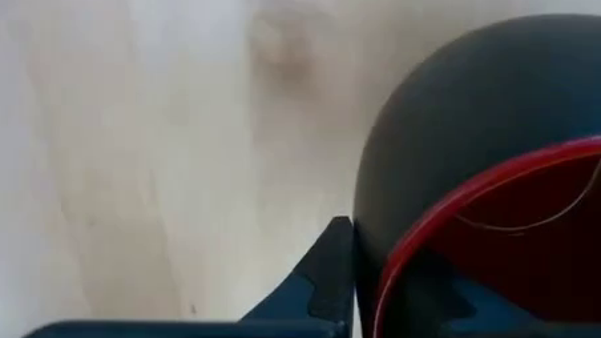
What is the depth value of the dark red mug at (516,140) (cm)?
6.9 centimeters

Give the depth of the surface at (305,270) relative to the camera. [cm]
7.5 centimeters

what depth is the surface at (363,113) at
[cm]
18.1 centimeters

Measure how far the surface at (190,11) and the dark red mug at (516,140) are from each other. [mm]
141 millimeters

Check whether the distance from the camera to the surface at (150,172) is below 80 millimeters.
no

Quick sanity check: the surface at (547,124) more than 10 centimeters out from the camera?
no

